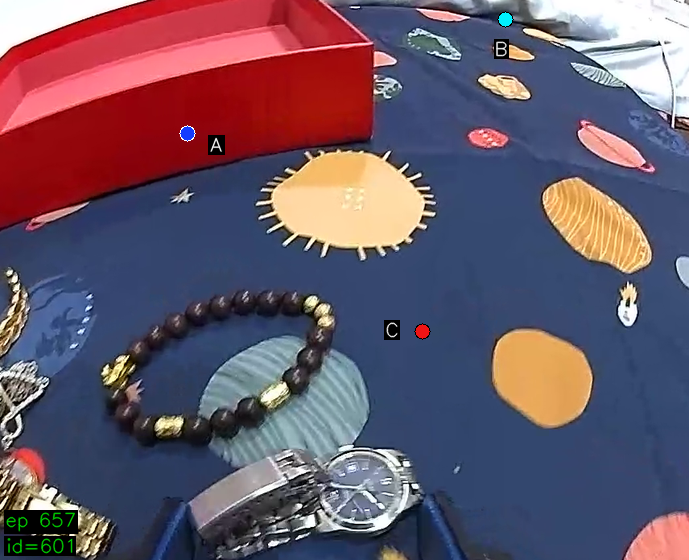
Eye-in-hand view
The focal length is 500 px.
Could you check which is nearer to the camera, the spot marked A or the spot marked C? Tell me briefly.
The spot marked C sits closer.
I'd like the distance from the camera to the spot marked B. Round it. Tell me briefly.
44 cm, roughly.
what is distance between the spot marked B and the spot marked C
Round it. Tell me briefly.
It comes to 42 cm.
